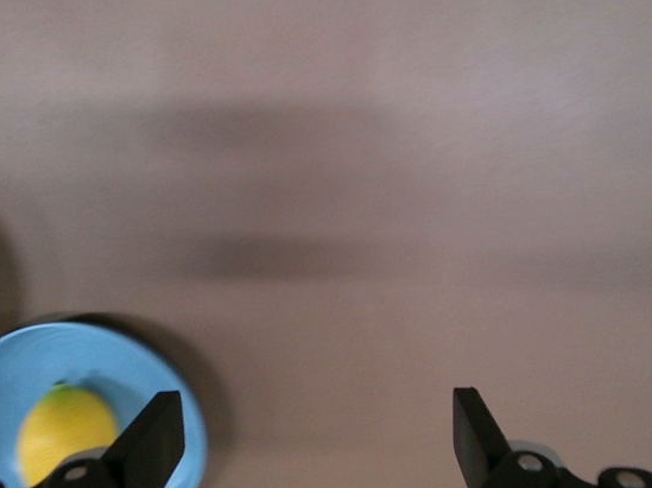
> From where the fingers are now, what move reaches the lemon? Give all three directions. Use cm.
19.7 centimetres to the left, then 10.5 centimetres down, then 16.8 centimetres forward
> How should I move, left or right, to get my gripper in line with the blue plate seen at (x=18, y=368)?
left
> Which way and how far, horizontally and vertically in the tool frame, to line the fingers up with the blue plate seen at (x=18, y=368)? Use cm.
26.0 centimetres to the left, then 8.1 centimetres down
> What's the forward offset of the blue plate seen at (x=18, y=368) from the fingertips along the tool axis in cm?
approximately 20.6 centimetres
